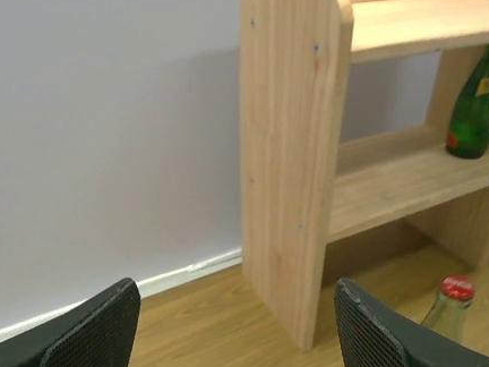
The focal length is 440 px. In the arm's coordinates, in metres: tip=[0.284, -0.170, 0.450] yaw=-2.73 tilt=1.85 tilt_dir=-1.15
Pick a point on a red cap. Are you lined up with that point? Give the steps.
Red cap: at (457, 288)
Spot straight below the gripper: below the image
Offset right in the image: about 0.174 m
Offset up in the image: about 0.162 m
Image right, in the arm's axes = (cos(yaw), sin(yaw)) = (cos(-2.73), sin(-2.73)) = (-0.916, -0.400)
Image up, in the arm's axes = (-sin(yaw), cos(yaw)) = (0.400, -0.916)
Move = offset right * image right + offset up * image up = 0.174 * (-0.916, -0.400) + 0.162 * (0.400, -0.916) = (-0.095, -0.218) m
Target = tip + move = (0.284, -0.170) + (-0.095, -0.218) = (0.189, -0.388) m
Distance to move = sqrt((-0.095)^2 + (-0.218)^2) = 0.238 m
Lined up (within 0.02 m)? 0.238 >= 0.02, so no
